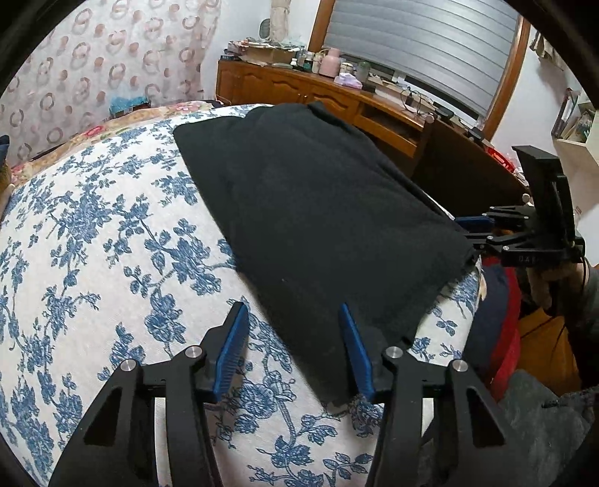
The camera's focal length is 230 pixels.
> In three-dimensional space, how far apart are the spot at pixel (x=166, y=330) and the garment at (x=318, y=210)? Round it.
13cm
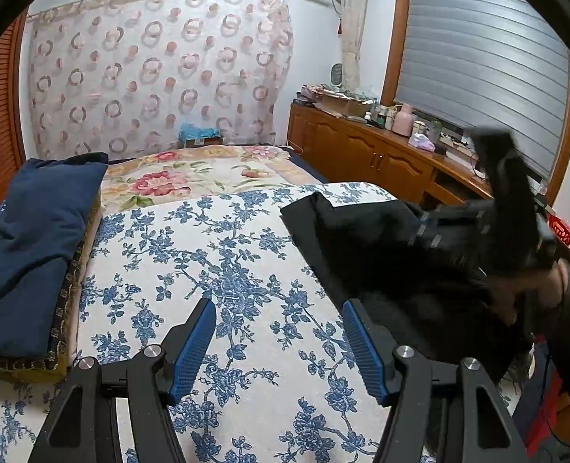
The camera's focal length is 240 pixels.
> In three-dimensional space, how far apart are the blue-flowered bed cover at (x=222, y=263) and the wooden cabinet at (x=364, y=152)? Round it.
138cm
